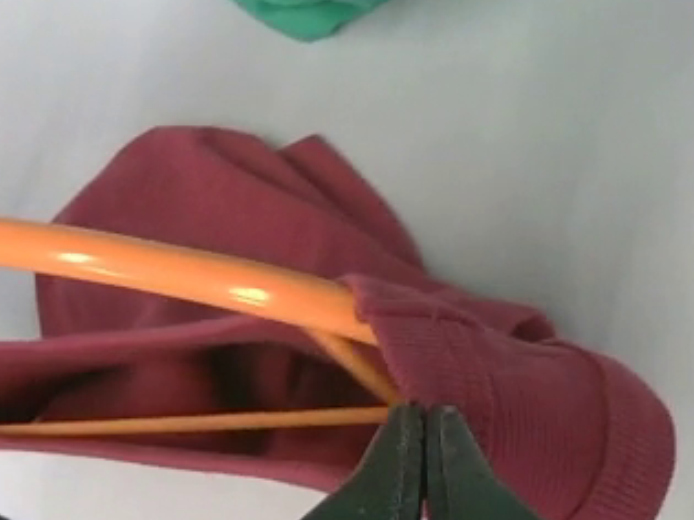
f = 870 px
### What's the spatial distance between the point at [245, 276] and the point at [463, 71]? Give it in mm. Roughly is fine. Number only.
265

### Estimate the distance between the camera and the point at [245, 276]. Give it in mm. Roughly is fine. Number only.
184

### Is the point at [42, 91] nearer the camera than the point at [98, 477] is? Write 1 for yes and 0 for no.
0

